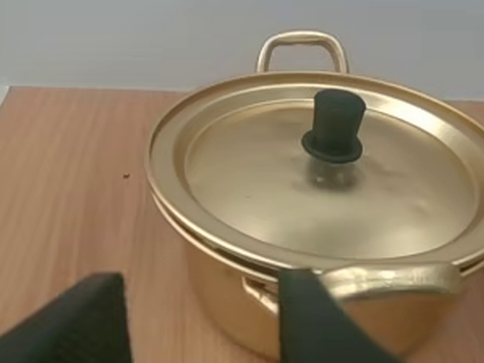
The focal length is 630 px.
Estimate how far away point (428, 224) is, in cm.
25.3
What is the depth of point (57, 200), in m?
0.363
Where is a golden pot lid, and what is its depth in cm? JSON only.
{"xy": [245, 164], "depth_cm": 27.7}
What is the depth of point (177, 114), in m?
0.311
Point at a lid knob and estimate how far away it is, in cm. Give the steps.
Location: (339, 111)
Edges: (330, 162), (336, 90)
Span in pixels = √((336 − 330)² + (162 − 90)²) = 72 px
Real span ≈ 3.2 cm
Distance from the camera = focal length × real span / span in pixels = 630 × 3.2 / 72 = 28.0 cm
